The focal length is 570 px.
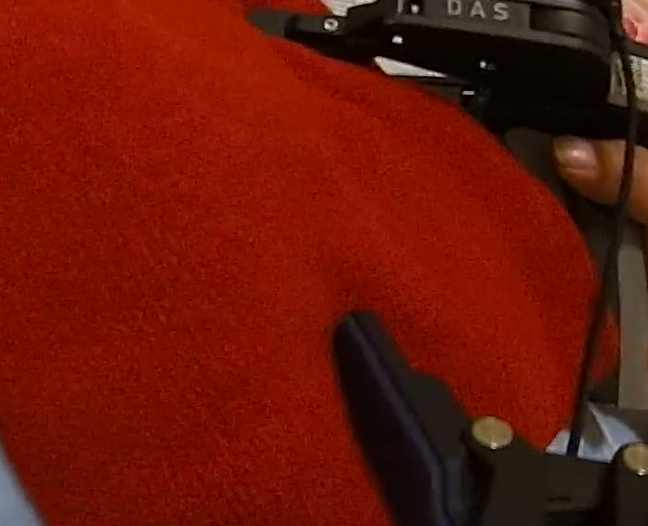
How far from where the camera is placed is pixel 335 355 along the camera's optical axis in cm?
11.5

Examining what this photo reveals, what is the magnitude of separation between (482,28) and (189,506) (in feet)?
0.498

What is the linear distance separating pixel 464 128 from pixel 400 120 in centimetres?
2.2

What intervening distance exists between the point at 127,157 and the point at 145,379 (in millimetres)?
40

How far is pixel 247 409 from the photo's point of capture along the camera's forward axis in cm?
9.5

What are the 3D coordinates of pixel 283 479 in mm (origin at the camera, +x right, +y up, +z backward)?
(-5, -37, -92)

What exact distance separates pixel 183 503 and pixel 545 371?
111mm

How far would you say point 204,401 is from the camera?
92mm

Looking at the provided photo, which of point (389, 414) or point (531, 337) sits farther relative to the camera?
point (531, 337)

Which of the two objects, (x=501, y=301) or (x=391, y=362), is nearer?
(x=391, y=362)

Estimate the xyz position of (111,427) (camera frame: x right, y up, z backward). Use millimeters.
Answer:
(-34, -29, -89)

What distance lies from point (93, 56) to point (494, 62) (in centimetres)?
13.5

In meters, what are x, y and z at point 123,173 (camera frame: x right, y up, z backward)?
(-0.036, 0.016, -0.097)

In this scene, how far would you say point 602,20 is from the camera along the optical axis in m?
0.163

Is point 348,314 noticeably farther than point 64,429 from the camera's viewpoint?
Yes

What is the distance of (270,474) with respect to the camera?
0.301 ft

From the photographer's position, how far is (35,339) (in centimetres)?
9.0

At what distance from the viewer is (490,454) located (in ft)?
0.274

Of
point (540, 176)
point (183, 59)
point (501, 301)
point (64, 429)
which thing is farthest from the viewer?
point (540, 176)

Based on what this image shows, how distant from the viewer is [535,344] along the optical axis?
158 millimetres

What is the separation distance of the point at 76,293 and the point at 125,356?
1.4 cm

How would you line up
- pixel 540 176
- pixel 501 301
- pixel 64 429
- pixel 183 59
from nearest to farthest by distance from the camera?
pixel 64 429, pixel 183 59, pixel 501 301, pixel 540 176

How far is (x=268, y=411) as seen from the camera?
0.096 meters
